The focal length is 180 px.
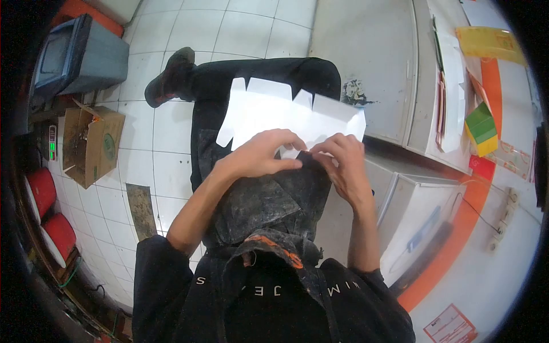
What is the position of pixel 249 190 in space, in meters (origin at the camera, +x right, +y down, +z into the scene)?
(-0.056, 0.045, 0.333)

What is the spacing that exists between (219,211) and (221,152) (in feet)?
0.433

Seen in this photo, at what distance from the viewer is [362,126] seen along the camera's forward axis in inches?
14.69

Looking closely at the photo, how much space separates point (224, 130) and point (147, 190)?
96.8 cm

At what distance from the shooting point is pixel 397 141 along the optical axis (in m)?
0.346

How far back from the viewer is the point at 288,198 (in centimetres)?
35.3

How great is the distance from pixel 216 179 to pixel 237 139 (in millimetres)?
131

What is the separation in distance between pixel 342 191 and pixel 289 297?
0.678 ft

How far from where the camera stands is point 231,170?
0.963 ft

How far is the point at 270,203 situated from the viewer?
1.116 feet

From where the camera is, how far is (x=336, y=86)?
14.26 inches

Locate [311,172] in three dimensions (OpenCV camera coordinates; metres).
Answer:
(0.071, 0.012, 0.382)

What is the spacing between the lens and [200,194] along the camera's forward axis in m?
0.285

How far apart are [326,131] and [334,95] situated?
0.090 metres

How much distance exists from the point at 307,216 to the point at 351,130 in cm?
21.8

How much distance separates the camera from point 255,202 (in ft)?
1.076

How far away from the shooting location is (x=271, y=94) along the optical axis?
0.364 metres

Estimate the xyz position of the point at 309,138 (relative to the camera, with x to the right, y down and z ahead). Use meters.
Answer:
(0.068, -0.064, 0.384)
